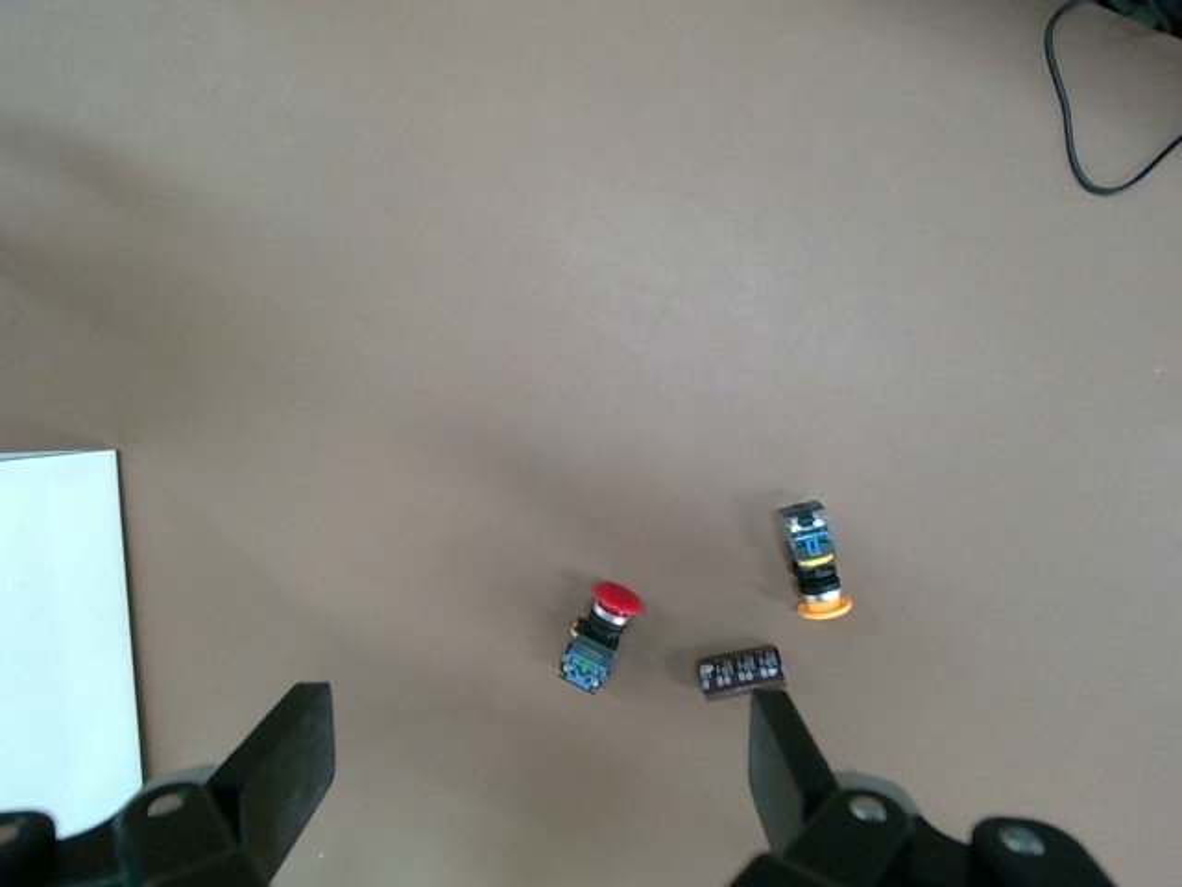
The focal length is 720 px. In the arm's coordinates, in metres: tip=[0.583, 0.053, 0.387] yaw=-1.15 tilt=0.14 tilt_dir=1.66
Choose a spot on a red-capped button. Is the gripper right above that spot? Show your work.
Red-capped button: at (617, 599)
Going straight down, the gripper lands at: (644, 488)
Gap right in the picture ≈ -0.019 m
Gap up in the picture ≈ -0.081 m
Picture right, in the arm's axes = (cos(yaw), sin(yaw)) = (cos(-1.15), sin(-1.15)) = (0.408, -0.913)
Picture up, in the arm's axes = (-sin(yaw), cos(yaw)) = (0.913, 0.408)
Move = gap right × picture right + gap up × picture up = -0.019 × (0.408, -0.913) + (-0.081) × (0.913, 0.408) = (-0.082, -0.016) m
Target = tip + move = (0.583, 0.053) + (-0.082, -0.016) = (0.501, 0.037) m
Length of the move = √((-0.082)² + (-0.016)²) = 0.084 m
Lined up (within 0.02 m)? 0.084 ≥ 0.02, so no
